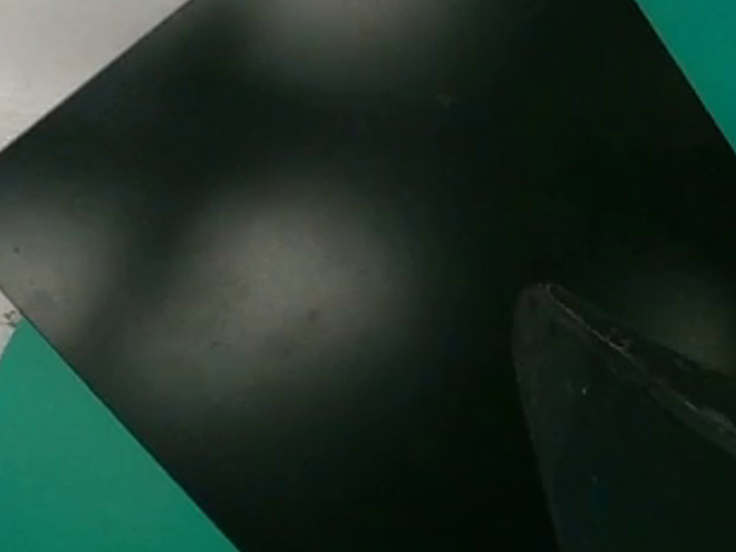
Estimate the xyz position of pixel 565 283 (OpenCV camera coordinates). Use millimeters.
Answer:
(67, 2, 330)

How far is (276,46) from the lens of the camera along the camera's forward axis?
28.3 centimetres

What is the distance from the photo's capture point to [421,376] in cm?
33.0

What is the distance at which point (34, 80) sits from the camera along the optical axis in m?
0.271

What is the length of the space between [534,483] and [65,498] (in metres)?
0.166

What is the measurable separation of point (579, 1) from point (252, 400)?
6.67 inches

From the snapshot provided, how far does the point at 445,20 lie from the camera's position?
29.2 centimetres

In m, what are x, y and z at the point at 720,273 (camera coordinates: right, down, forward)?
(0.123, -0.002, 0.340)

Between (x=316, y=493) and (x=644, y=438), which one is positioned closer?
(x=644, y=438)

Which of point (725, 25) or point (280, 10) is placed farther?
point (725, 25)

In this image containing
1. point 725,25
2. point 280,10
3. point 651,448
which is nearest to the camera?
point 651,448

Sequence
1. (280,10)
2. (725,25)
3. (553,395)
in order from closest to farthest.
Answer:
(553,395) → (280,10) → (725,25)

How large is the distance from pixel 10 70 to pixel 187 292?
8.9cm

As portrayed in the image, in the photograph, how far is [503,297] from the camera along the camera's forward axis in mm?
326

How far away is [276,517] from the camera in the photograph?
33.5cm

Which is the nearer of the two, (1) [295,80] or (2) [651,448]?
(2) [651,448]

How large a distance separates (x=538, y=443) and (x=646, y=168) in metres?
0.199

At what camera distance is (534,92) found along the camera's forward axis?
0.305m

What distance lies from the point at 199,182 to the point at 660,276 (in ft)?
0.535

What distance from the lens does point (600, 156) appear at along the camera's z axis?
31.7 cm

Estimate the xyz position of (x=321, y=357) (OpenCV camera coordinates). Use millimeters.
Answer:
(-16, 27, 320)

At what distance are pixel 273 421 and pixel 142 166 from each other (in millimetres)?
99

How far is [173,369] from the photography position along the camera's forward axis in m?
0.309
